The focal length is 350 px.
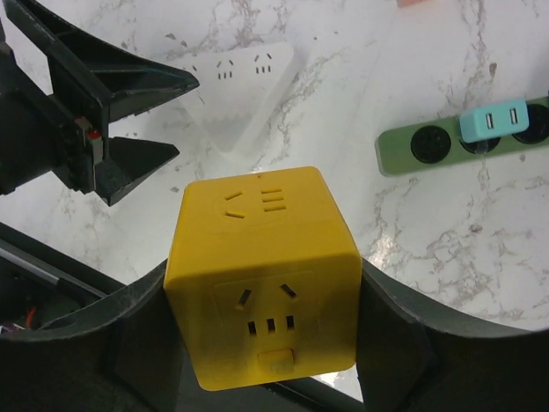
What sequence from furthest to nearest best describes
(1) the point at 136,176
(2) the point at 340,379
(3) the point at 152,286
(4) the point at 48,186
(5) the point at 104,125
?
1. (4) the point at 48,186
2. (2) the point at 340,379
3. (1) the point at 136,176
4. (5) the point at 104,125
5. (3) the point at 152,286

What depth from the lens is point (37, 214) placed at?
45.8cm

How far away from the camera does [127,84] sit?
0.751 feet

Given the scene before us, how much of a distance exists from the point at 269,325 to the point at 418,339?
2.04 inches

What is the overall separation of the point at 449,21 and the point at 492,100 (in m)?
0.09

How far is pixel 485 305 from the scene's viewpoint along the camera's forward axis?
358 millimetres

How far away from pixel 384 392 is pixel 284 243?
0.05 m

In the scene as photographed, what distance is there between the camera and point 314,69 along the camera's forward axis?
0.38m

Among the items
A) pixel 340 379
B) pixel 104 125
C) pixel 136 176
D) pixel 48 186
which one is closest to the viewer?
pixel 104 125

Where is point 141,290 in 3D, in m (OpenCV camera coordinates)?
(-0.038, 0.024, 0.097)

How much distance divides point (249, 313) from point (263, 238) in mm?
24

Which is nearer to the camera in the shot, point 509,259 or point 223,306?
point 223,306

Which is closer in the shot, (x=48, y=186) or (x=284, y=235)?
(x=284, y=235)

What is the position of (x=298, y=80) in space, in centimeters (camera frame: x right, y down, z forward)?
(2.7, -14.0, 38.4)

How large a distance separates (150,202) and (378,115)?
0.29m

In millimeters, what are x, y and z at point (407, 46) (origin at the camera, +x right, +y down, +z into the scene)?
(141, -168, 361)

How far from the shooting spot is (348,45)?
37.2 cm

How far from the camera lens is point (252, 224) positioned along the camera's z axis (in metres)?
0.11

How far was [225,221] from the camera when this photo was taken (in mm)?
117

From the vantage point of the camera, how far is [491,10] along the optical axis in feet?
1.13

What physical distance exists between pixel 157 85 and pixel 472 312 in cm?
37.1

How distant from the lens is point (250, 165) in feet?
1.31
